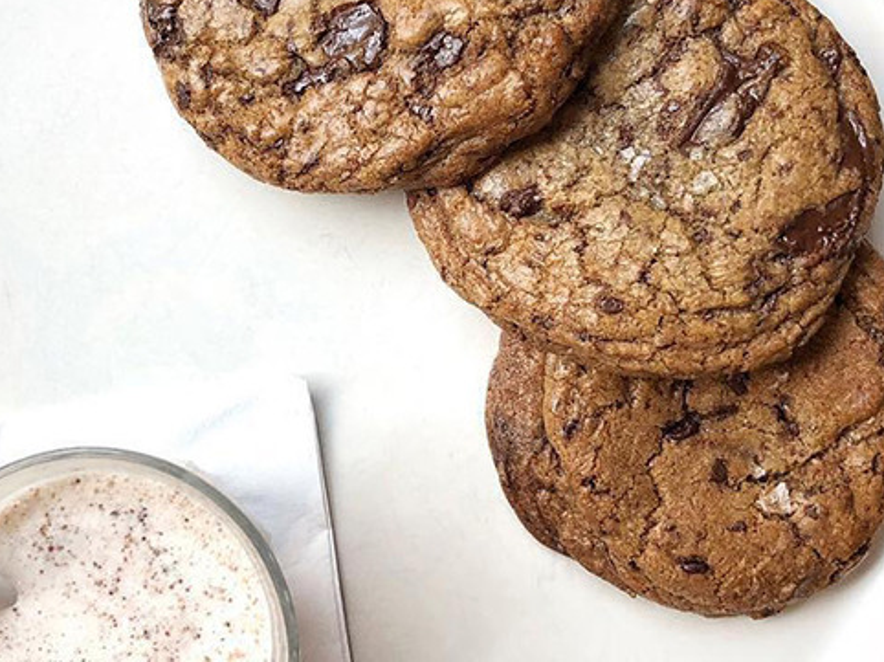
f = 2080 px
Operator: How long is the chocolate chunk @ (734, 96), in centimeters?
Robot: about 2.5 centimetres
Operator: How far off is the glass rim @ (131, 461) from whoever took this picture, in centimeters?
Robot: about 39.6 centimetres
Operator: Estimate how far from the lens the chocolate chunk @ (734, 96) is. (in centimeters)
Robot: about 39.0 centimetres
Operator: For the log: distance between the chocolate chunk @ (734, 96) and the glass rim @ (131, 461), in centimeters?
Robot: about 13.3 centimetres
